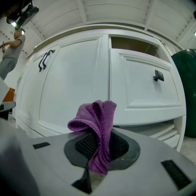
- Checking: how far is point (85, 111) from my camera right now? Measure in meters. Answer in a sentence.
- Point (85, 111) is at a depth of 0.090 meters.
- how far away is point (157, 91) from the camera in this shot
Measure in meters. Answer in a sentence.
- The camera sees point (157, 91) at a depth of 0.108 meters.
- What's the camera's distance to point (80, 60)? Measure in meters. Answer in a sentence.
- Measured from the camera, point (80, 60) is 0.176 meters away.
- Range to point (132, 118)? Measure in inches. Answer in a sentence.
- In camera coordinates, point (132, 118) has a depth of 3.9 inches.
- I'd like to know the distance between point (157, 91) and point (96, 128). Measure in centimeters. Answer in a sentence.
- Measured point to point, point (157, 91) and point (96, 128) are 17.5 centimeters apart.
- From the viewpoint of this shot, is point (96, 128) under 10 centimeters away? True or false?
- true
